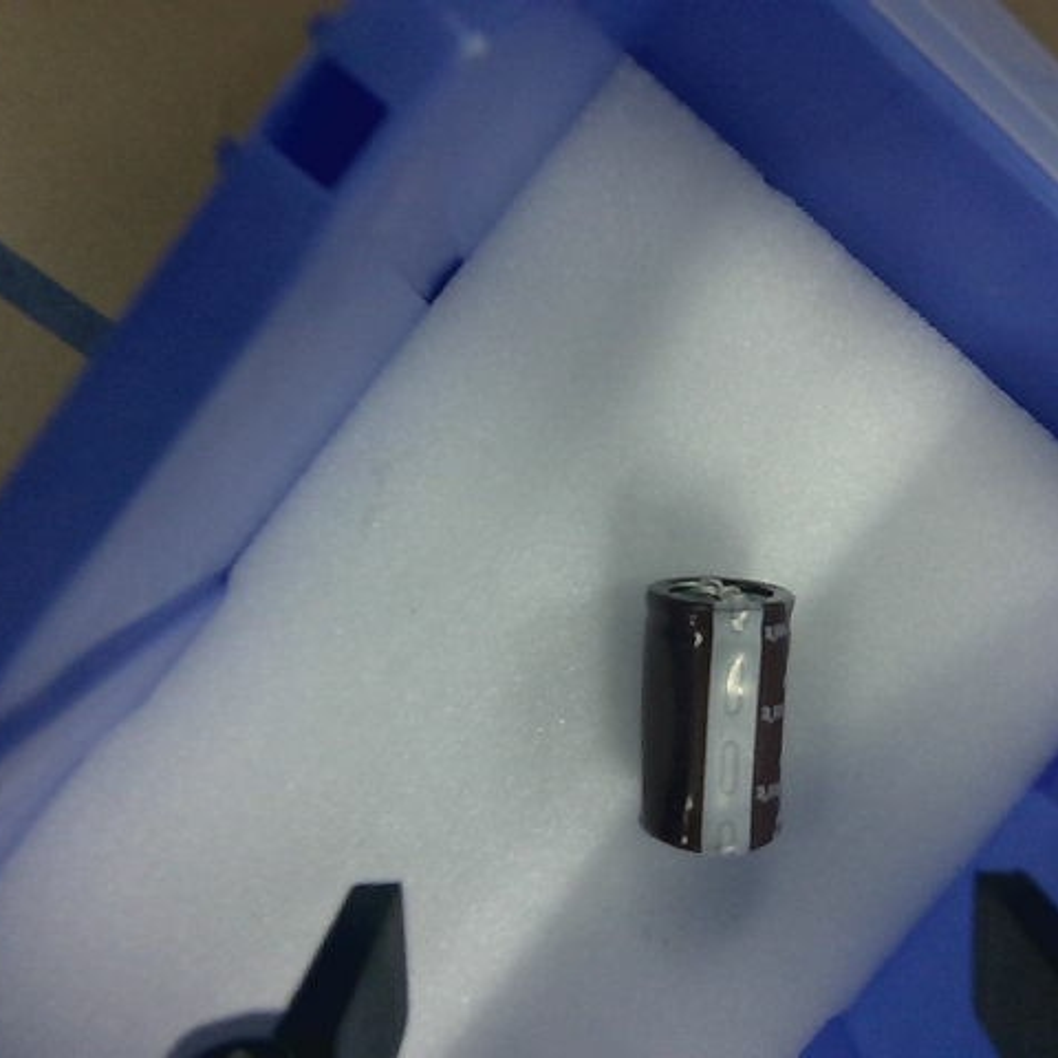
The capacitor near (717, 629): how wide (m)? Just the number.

0.031

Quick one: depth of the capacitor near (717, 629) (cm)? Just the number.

21.1

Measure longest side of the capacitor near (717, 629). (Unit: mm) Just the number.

59

